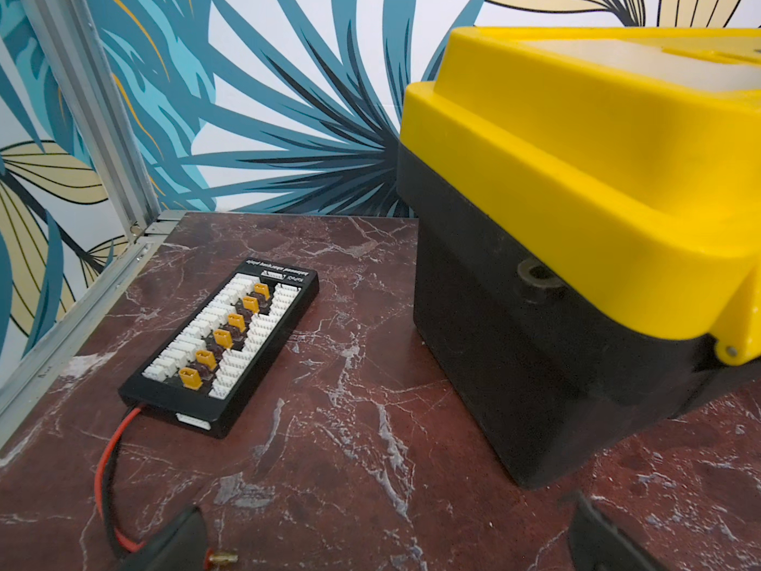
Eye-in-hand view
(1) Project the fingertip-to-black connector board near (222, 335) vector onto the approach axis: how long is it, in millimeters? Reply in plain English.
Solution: The black connector board near (222, 335) is 150 mm ahead.
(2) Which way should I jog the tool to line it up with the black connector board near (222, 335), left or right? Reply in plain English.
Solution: I'm going with left.
